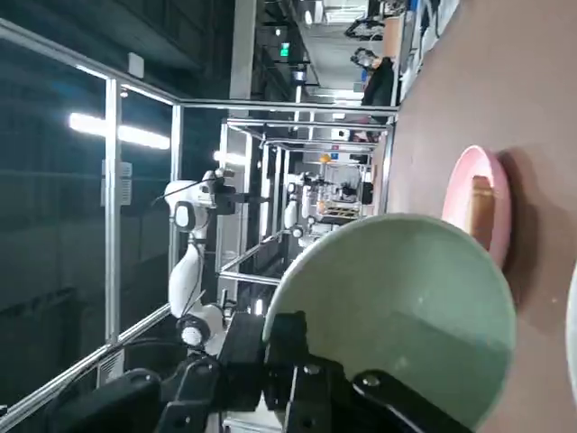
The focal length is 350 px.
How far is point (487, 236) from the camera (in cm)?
30.2
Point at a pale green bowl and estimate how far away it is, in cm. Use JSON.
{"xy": [401, 297], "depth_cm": 17.3}
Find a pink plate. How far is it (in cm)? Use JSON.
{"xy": [478, 161], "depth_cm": 42.5}
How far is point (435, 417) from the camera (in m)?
0.08
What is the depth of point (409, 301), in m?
0.17
